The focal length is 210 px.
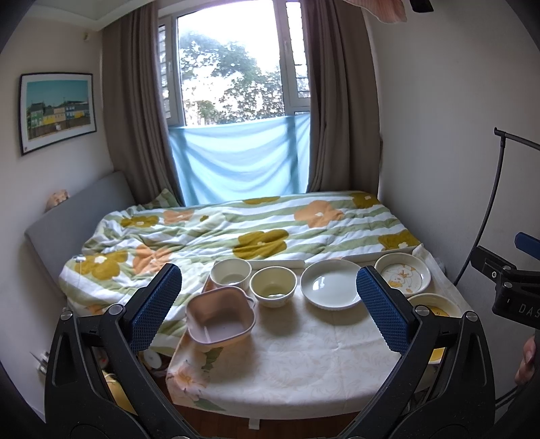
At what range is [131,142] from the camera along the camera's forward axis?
1369 mm

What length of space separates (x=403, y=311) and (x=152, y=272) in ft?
3.388

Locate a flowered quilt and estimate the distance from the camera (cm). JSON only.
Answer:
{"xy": [236, 230], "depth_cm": 115.0}

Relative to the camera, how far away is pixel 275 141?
1.588m

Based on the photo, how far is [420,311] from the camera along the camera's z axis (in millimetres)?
63

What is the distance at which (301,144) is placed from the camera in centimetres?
159.4

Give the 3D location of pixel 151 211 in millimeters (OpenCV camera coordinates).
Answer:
(-881, 28, 1351)

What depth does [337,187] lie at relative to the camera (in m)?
1.541

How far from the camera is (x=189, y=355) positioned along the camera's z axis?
33.0 cm

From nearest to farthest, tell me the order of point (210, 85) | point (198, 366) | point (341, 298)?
point (198, 366) → point (341, 298) → point (210, 85)

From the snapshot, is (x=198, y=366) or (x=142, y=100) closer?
(x=198, y=366)

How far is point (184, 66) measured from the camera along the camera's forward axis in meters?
1.328

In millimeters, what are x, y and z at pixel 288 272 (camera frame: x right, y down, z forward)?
(43, 161, 496)

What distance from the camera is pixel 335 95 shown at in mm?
1263

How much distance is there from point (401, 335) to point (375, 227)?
1.102 m

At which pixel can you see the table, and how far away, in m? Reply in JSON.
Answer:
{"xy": [304, 355], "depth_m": 0.329}

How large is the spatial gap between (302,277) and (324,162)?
1113 mm

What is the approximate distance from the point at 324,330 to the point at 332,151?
1.290 m

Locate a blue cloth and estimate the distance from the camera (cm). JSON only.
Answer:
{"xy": [240, 162], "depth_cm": 163.3}

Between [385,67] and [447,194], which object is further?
[385,67]
